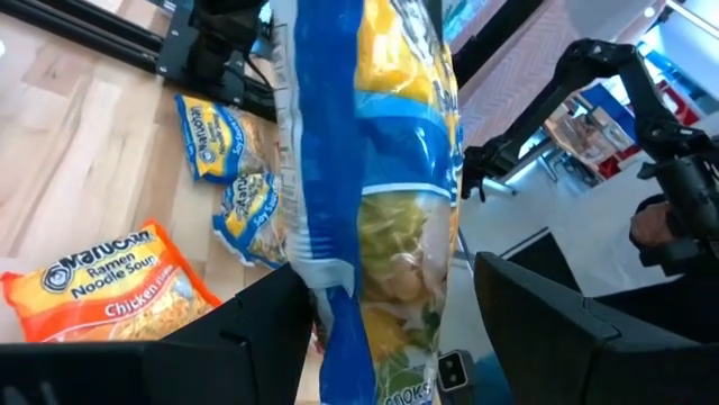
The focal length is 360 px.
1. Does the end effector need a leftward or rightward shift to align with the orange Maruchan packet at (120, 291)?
Left.
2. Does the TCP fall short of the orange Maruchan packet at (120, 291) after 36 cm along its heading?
No.
